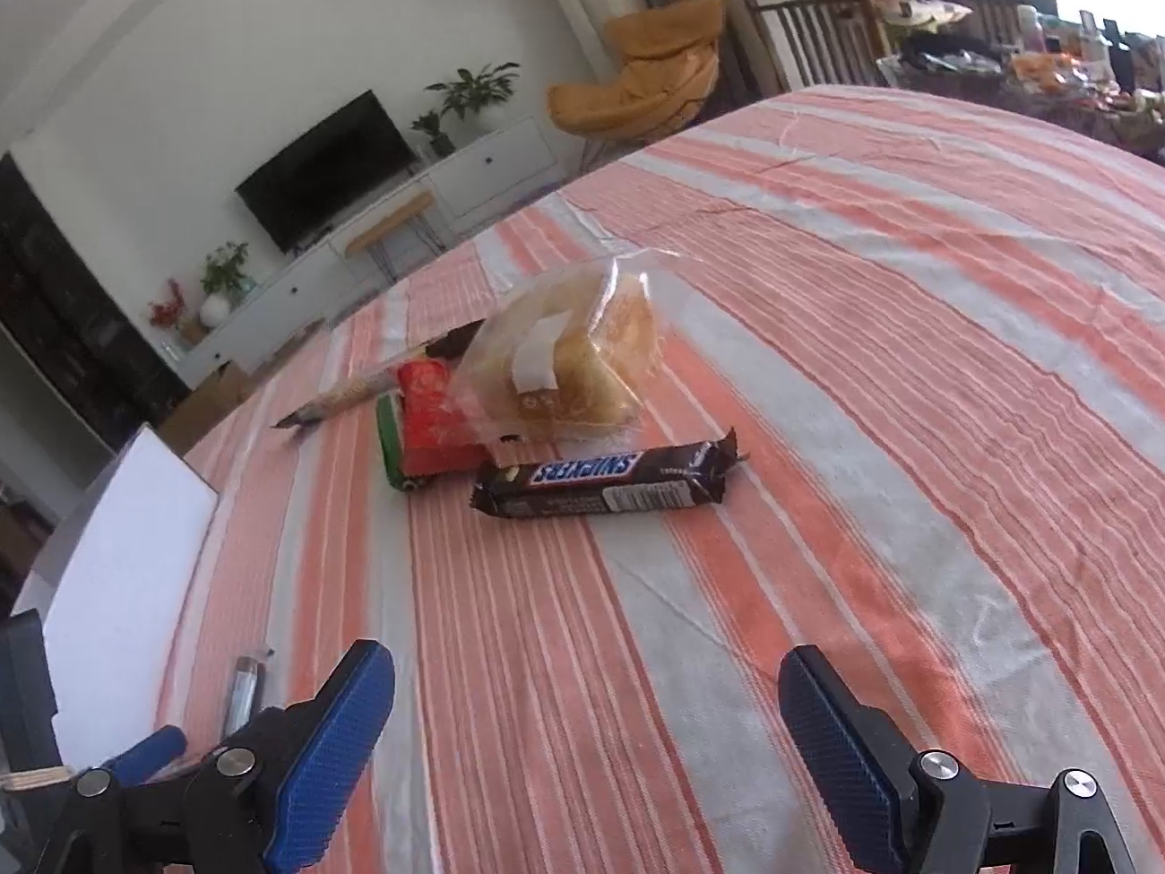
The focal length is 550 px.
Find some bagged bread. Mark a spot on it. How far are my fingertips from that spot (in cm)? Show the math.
Where the fingertips would meet: at (583, 649), depth ≈ 12.9 cm
Bagged bread: at (569, 351), depth ≈ 21.0 cm
Forward = object depth − fingertip depth = 21.0 − 12.9 = 8.1 cm
Right of the fingertips ≈ -0.5 cm
Down from the fingertips ≈ -9.3 cm
Straight-line distance = √(forward² + right² + down²) = √(8.1² + (-0.5)² + (-9.3)²) = 12.3 cm
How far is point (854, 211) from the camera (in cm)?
27.7
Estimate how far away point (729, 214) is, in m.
0.338
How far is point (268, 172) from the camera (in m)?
2.105
